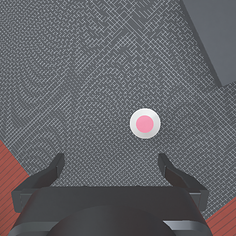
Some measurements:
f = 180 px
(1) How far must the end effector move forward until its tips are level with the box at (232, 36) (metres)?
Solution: roughly 0.276 metres
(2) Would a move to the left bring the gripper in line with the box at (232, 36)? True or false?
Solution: false
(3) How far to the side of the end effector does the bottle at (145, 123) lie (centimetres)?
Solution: right: 5.7 centimetres
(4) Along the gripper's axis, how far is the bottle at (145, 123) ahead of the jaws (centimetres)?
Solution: roughly 13.5 centimetres
